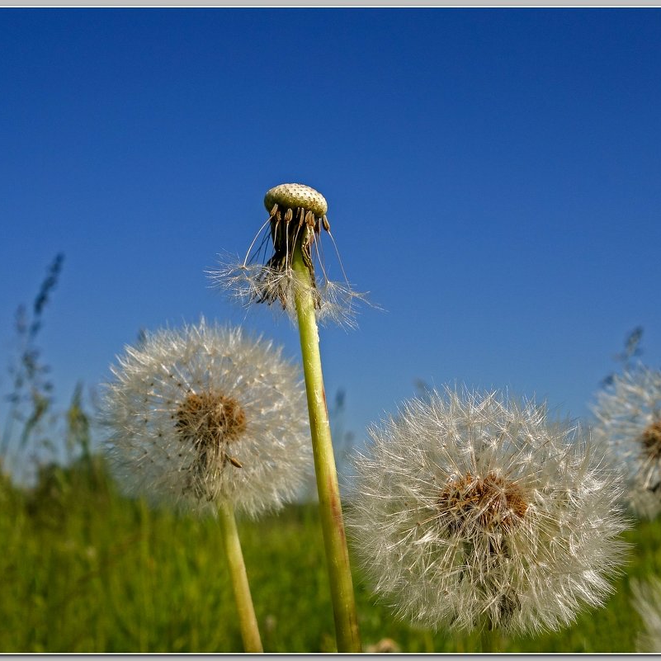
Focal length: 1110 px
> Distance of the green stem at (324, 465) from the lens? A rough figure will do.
20 centimeters
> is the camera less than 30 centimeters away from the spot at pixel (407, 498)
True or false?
true
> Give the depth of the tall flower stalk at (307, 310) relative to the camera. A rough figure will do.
20 centimeters
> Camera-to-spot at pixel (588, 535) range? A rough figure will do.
22 centimeters
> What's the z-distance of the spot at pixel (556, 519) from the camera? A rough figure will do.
22 centimeters
